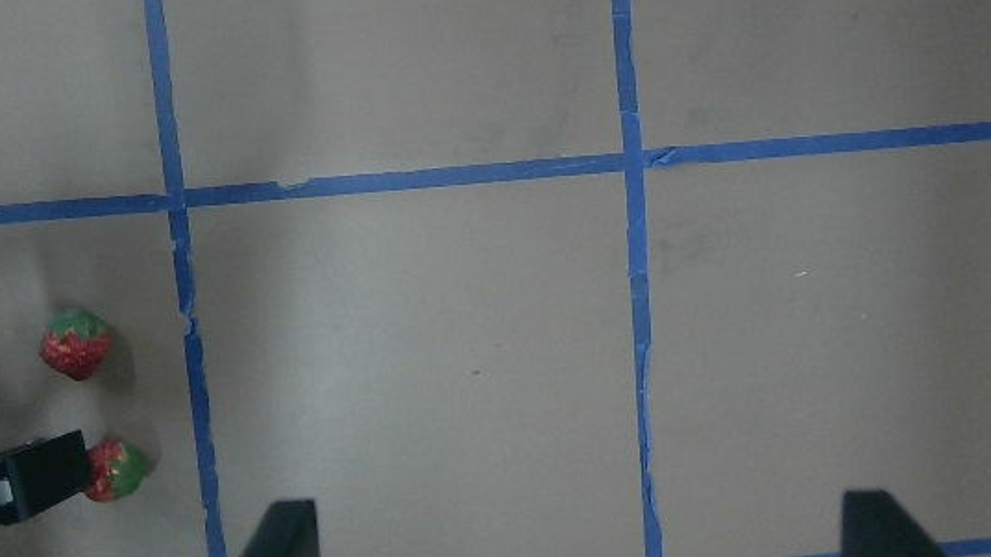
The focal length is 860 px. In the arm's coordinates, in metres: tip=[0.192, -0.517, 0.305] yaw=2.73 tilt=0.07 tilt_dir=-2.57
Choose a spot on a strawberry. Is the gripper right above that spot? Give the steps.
Strawberry: at (76, 341)
Going straight down, the gripper lands at: (516, 289)
Offset right in the image: about -0.223 m
Offset up in the image: about -0.017 m
Image right, in the arm's axes = (cos(yaw), sin(yaw)) = (cos(2.73), sin(2.73)) = (-0.916, 0.400)
Image up, in the arm's axes = (-sin(yaw), cos(yaw)) = (-0.400, -0.916)
Move = offset right * image right + offset up * image up = -0.223 * (-0.916, 0.400) + (-0.017) * (-0.400, -0.916) = (0.211, -0.074) m
New position = tip + move = (0.192, -0.517) + (0.211, -0.074) = (0.403, -0.591) m
Distance to move = sqrt(0.211^2 + (-0.074)^2) = 0.224 m
Lined up (within 0.02 m)? 0.224 >= 0.02, so no
